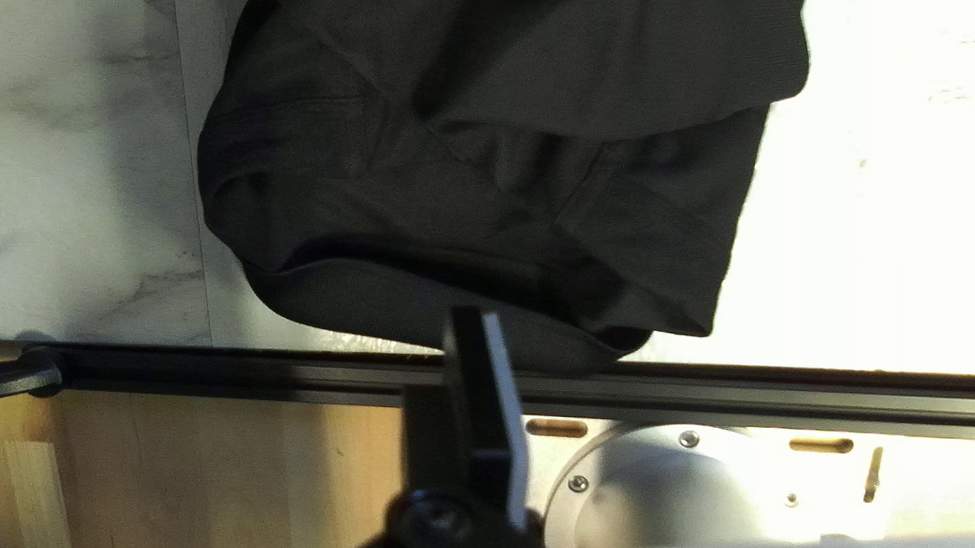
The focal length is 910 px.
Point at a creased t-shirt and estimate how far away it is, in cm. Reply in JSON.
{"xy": [519, 49], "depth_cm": 33.0}
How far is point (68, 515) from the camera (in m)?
0.519
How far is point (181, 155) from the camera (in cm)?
41.7
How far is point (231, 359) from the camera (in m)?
0.442
